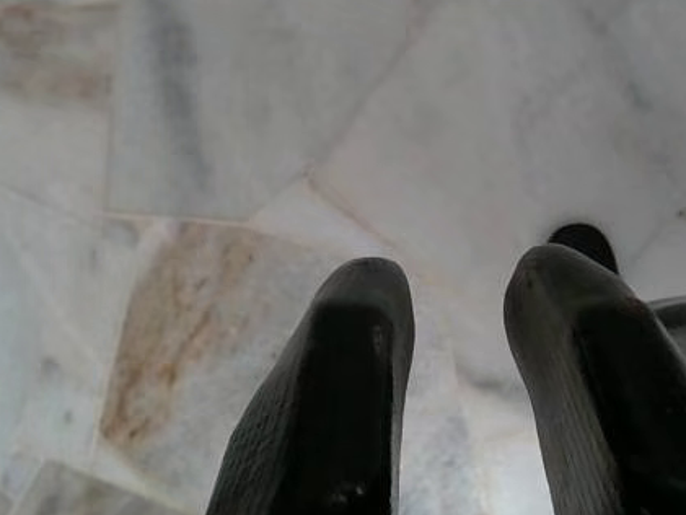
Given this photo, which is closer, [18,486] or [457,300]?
[457,300]

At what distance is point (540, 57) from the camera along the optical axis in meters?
0.647

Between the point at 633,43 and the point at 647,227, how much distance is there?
18.4 centimetres

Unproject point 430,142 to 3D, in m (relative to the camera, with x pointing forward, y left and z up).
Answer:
(0.679, -0.092, 0.119)

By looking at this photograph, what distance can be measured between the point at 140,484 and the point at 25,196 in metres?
0.369

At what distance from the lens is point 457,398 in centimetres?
67.7

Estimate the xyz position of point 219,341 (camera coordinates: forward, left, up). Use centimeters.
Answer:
(75.3, 13.5, -9.2)

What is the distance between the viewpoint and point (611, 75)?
2.058ft

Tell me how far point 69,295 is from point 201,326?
17.4 cm

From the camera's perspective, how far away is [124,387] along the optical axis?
2.596 feet

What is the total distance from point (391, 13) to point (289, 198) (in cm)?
22.5

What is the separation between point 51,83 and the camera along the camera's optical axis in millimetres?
825

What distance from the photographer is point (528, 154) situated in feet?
2.134

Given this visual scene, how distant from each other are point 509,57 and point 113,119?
45.9 centimetres

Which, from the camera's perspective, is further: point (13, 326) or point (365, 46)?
point (13, 326)

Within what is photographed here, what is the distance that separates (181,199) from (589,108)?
1.484 feet

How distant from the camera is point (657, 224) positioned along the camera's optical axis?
61.7cm

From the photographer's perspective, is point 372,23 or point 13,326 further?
point 13,326

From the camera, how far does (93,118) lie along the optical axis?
0.803 m

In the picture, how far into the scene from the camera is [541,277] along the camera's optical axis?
0.088 metres

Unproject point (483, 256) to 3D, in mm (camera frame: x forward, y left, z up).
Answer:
(665, -143, 1)
